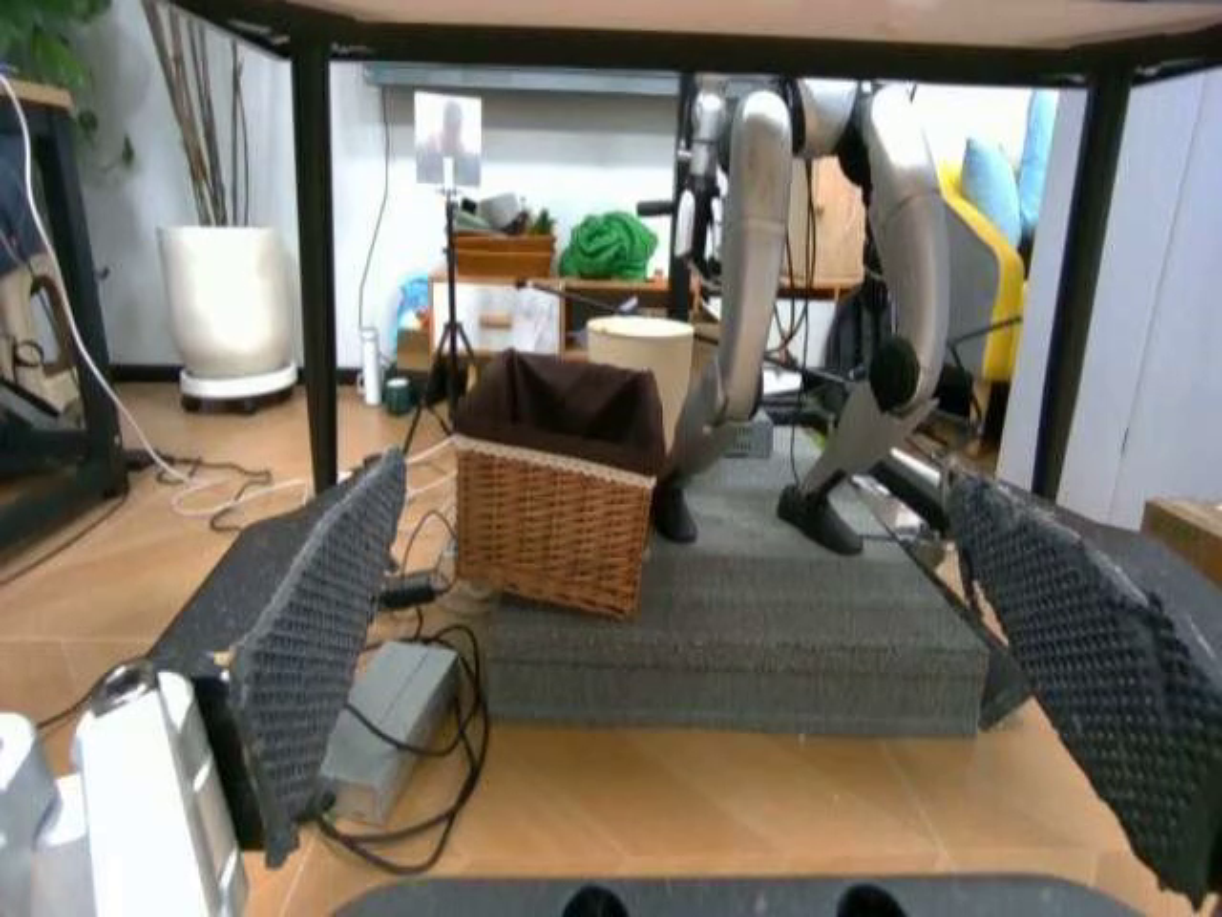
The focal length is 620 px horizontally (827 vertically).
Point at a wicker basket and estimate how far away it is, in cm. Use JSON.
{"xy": [554, 526], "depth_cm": 93.7}
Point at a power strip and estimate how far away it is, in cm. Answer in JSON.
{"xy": [405, 688], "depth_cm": 92.3}
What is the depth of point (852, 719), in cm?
94.1
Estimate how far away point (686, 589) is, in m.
1.054
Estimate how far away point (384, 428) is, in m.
2.138
